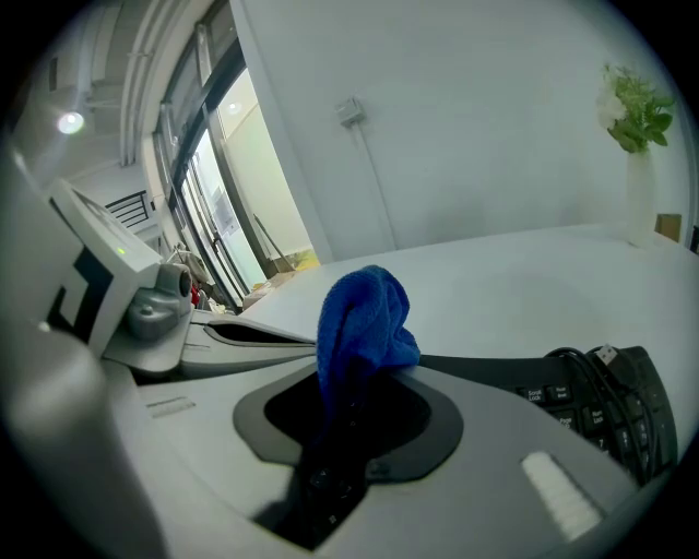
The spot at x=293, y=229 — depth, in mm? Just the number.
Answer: 1211
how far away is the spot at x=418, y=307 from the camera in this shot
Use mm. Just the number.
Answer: 217
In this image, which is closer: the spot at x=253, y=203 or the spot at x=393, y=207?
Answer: spot at x=393, y=207
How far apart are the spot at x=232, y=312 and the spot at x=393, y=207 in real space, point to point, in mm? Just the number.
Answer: 3204
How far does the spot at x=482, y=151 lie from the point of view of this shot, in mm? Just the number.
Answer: 346
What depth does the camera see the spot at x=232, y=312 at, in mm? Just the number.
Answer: 2568
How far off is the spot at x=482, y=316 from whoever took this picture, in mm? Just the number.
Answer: 156
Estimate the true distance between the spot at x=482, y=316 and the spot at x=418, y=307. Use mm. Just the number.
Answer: 82
